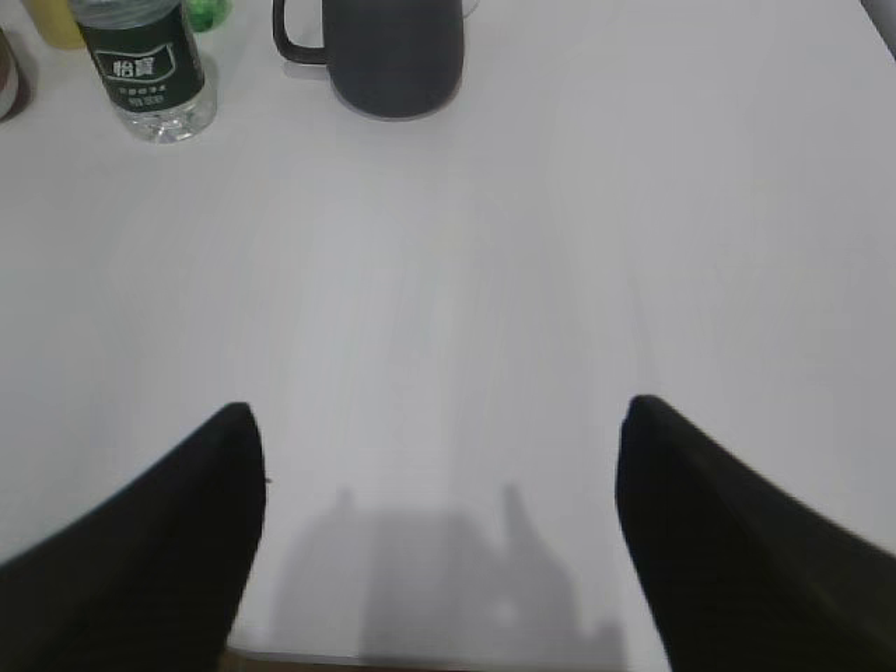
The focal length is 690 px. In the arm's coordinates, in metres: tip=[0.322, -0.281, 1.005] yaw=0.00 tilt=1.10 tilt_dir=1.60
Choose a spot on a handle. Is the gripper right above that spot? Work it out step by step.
Handle: pixel (294, 52)
Spot straight below the gripper: (467, 669)
Offset right in the picture ≈ -0.096 m
Offset up in the picture ≈ 0.351 m
Picture right, in the arm's axes = (cos(yaw), sin(yaw)) = (cos(0.00), sin(0.00)) = (1.000, 0.000)
Picture up, in the arm's axes = (-sin(yaw), cos(yaw)) = (0.000, 1.000)
Move = offset right × picture right + offset up × picture up = -0.096 × (1.000, 0.000) + 0.351 × (0.000, 1.000) = (-0.096, 0.351) m
Goal = tip + move = (0.322, -0.281) + (-0.096, 0.351) = (0.226, 0.070) m
Distance to move = √((-0.096)² + 0.351²) = 0.364 m
Lined up (within 0.02 m)? 0.364 ≥ 0.02, so no
